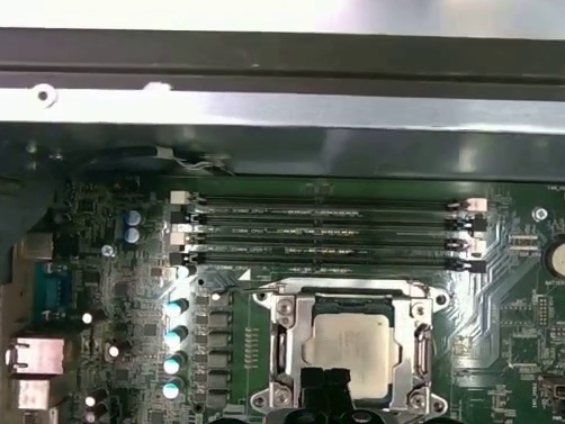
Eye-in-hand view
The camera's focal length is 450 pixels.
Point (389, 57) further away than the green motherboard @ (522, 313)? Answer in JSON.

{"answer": false}

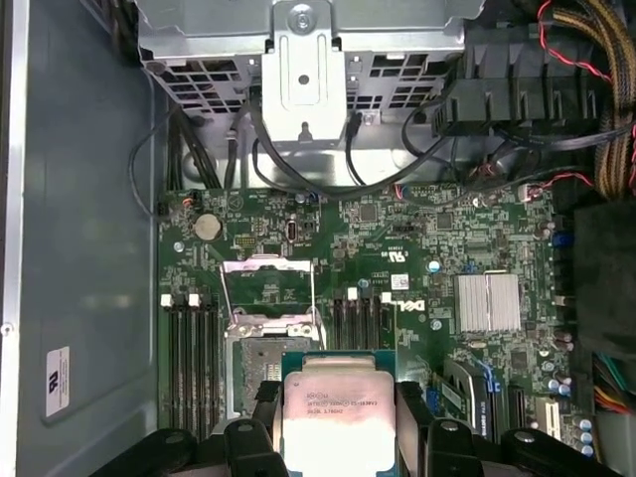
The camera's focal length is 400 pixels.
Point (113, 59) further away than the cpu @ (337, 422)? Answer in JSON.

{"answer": true}

